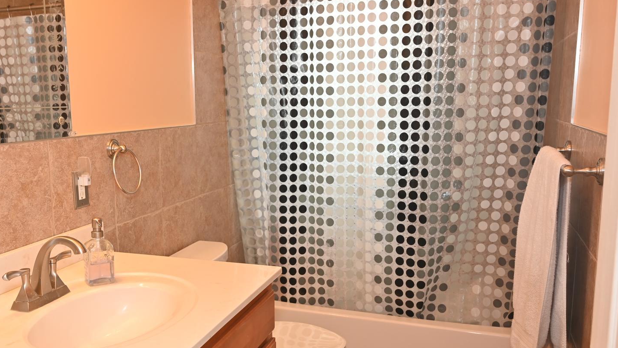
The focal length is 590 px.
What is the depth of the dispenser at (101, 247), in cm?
162.8
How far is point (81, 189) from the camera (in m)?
1.848
